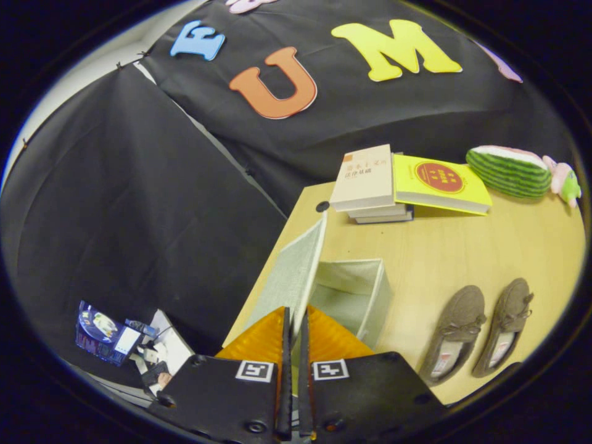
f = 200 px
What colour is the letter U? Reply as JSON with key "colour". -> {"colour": "orange"}
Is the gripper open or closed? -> Nearly closed
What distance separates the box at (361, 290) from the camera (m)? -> Close to 0.386 meters.
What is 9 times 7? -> 63
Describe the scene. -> A gripper reaches toward a light wooden table holding a pale fabric box, a stack of books, a pair of shoes and a striped plush item. Black fabric hangs behind the table with colourful letters attached to it. More printed items lie off to the lower left of the table.
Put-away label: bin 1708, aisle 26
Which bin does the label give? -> The label gives bin 1708.
